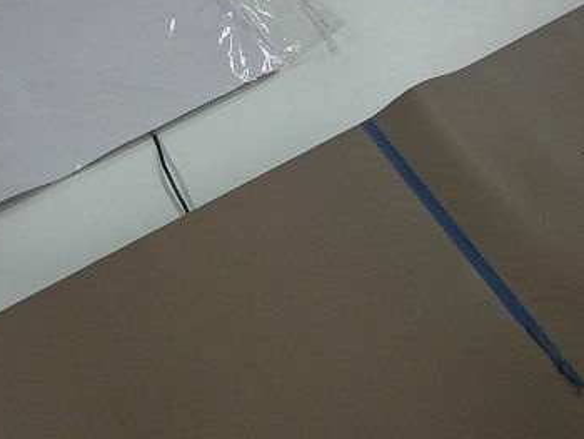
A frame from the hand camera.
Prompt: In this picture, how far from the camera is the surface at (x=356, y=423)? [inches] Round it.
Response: It's about 20 in away.

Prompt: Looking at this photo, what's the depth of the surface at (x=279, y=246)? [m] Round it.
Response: It's about 0.57 m away.

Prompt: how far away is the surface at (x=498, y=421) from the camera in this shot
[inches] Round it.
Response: Roughly 19 in from the viewpoint.

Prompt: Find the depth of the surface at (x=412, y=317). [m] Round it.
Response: The camera is 0.53 m from the surface at (x=412, y=317).

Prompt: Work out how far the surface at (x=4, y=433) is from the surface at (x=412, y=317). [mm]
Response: 283 mm or so.

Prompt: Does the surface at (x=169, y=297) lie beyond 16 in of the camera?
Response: yep

